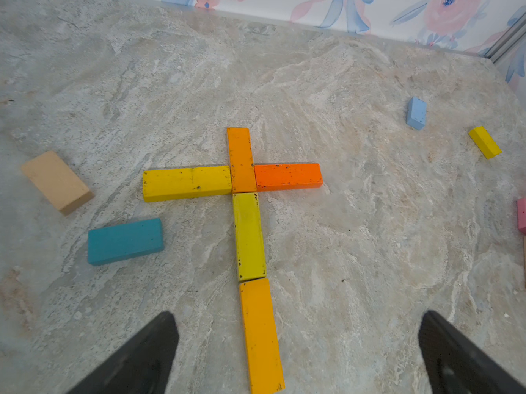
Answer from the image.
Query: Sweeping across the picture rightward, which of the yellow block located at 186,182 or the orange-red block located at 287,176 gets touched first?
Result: the yellow block
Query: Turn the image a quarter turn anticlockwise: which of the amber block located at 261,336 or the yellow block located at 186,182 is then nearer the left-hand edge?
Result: the yellow block
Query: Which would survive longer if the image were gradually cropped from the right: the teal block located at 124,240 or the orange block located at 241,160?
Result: the teal block
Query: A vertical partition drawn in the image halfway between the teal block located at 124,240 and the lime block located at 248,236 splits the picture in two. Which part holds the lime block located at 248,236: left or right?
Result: right
